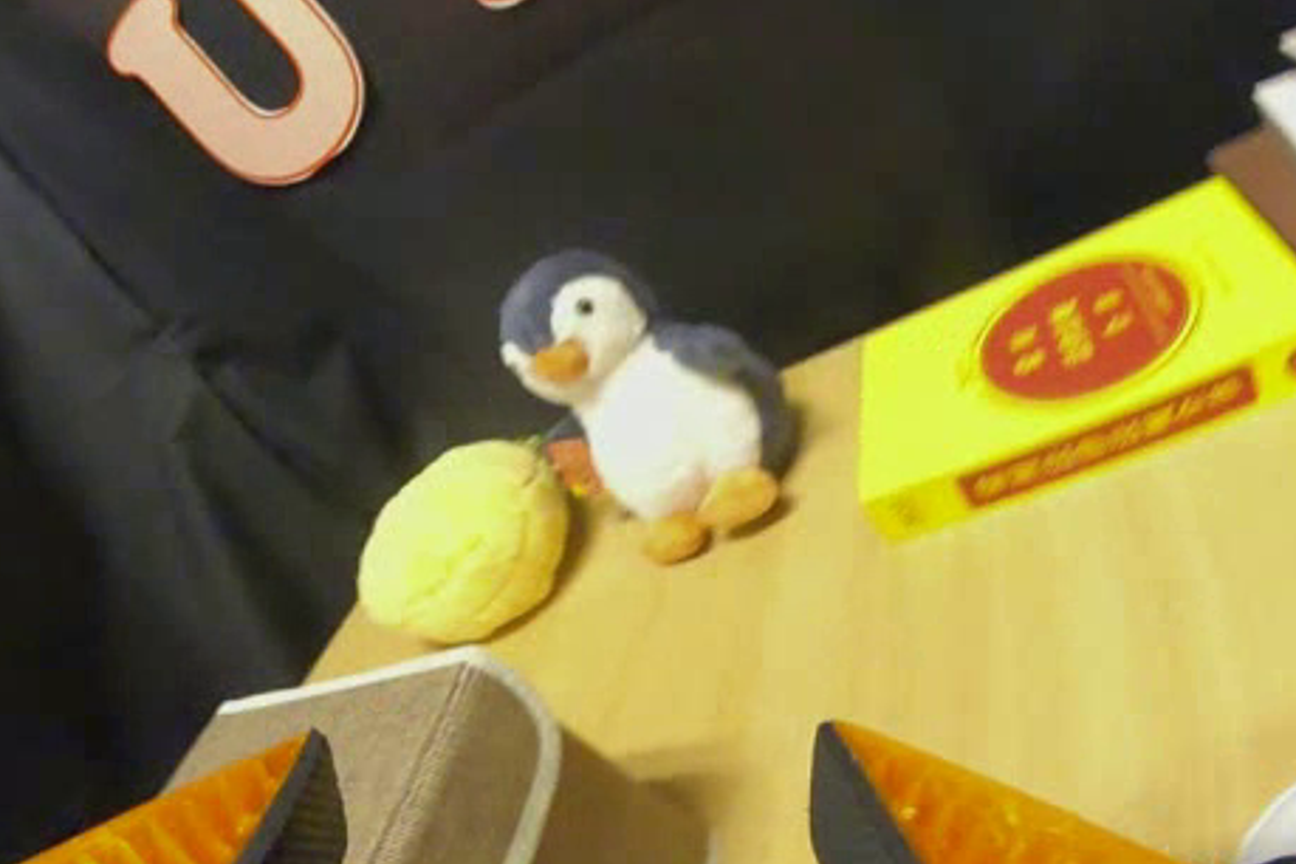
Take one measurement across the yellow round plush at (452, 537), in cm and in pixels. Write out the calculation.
Real size ≈ 13.9 cm
Opposite edges: (376, 522), (567, 561)
Size in the image = sqrt((567 - 376)^2 + (561 - 522)^2) = 195 px
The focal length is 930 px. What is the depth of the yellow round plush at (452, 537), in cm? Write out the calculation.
Depth = focal length * real size / size in the image = 930 * 13.9 / 195 = 66.3 cm
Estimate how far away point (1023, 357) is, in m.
0.476
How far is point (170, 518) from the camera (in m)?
1.107
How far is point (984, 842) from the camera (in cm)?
9.6
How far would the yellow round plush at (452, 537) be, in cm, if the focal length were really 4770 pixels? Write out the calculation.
Depth = focal length * real size / size in the image = 4770 * 13.9 / 195 = 340.0 cm
